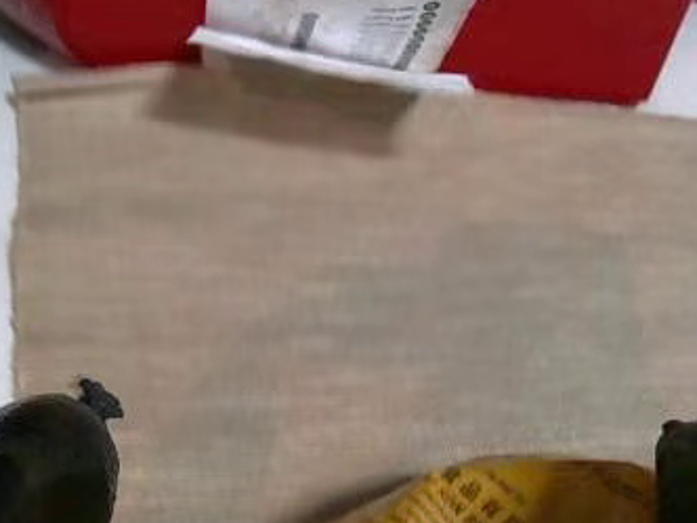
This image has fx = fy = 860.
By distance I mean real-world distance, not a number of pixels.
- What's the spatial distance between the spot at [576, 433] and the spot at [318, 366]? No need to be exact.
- 2 inches.
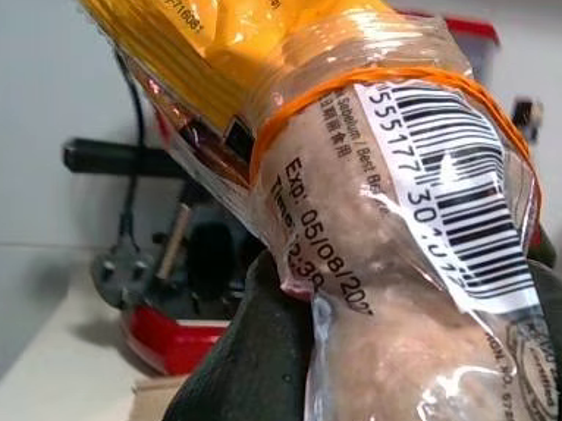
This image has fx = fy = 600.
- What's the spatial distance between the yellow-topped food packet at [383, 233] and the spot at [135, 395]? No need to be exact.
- 15 inches.
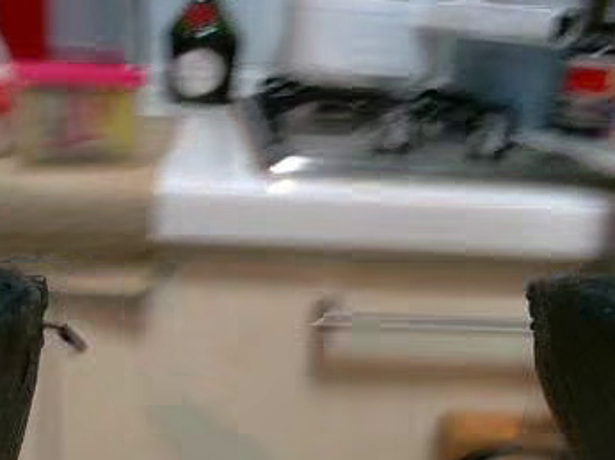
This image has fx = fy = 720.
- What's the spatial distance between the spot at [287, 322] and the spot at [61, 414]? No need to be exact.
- 7 inches.
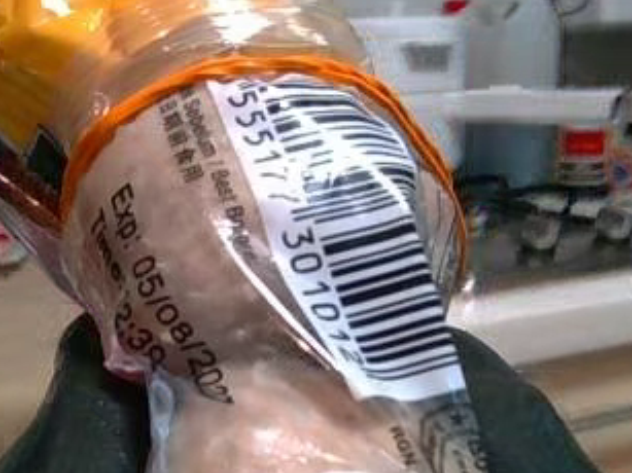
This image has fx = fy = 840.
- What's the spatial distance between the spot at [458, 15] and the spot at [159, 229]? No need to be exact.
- 33 inches.
